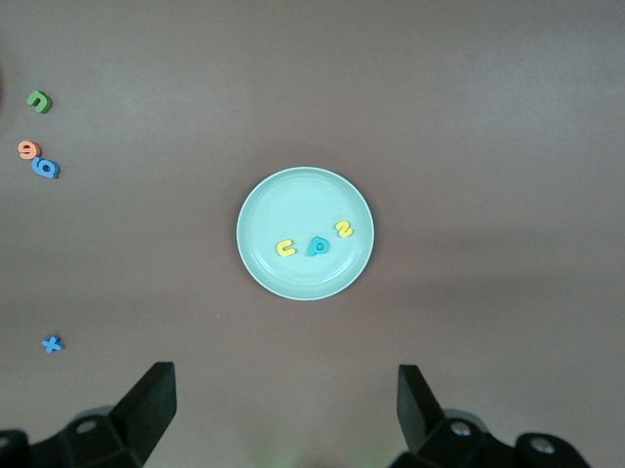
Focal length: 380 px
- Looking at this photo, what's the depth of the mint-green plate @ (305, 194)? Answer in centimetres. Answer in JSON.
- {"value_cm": 55.3}
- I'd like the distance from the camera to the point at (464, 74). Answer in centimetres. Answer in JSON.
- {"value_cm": 52.6}
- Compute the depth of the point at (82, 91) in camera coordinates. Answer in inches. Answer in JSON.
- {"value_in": 20.7}
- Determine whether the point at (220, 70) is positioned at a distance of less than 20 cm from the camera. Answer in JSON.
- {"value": false}
